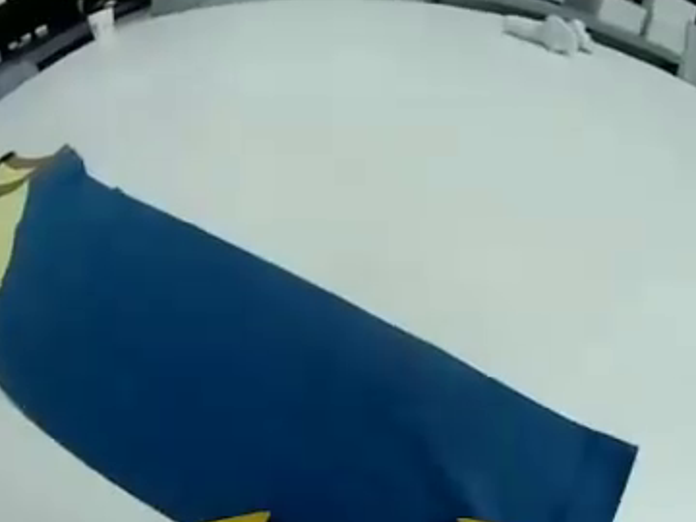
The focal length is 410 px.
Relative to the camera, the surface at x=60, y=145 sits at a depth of 34 centimeters.
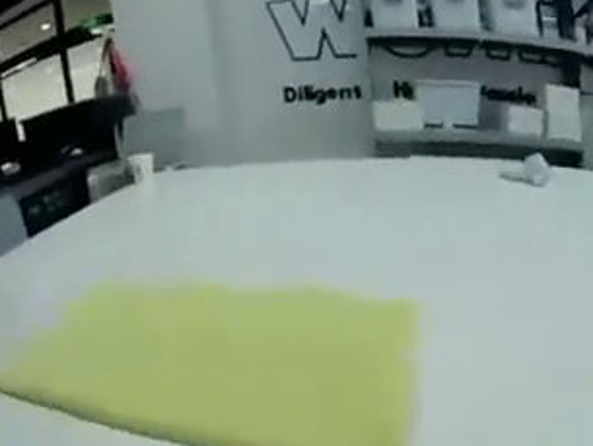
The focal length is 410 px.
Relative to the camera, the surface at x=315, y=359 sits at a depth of 33 centimeters.
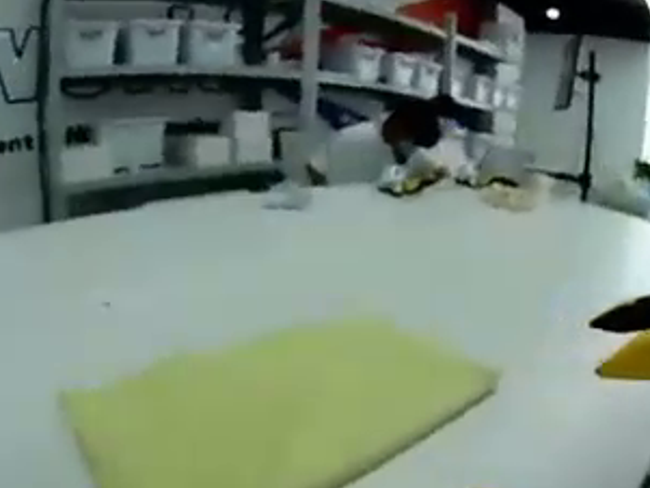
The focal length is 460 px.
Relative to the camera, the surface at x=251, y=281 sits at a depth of 66 centimeters.
